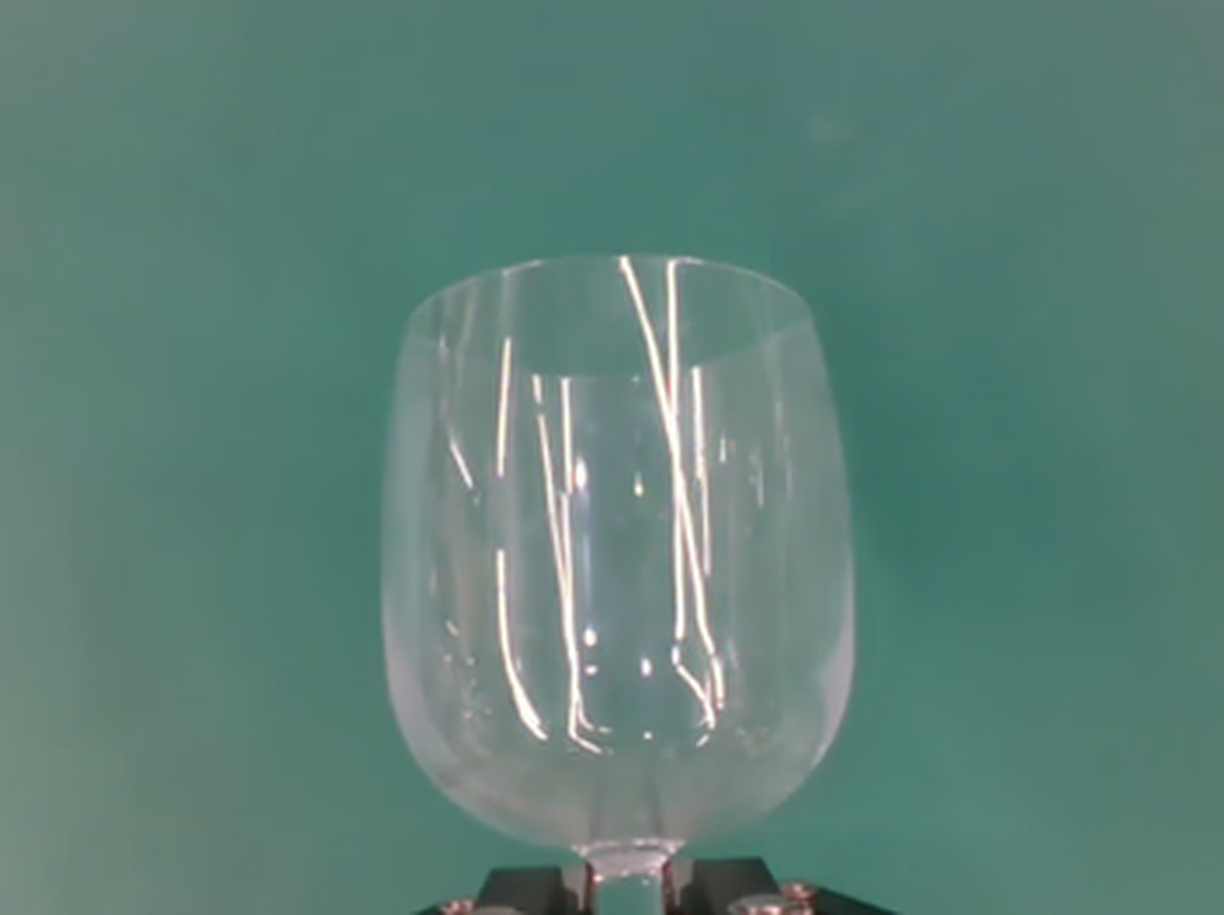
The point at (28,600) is 0.00 m above the table.
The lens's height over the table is 0.40 m.
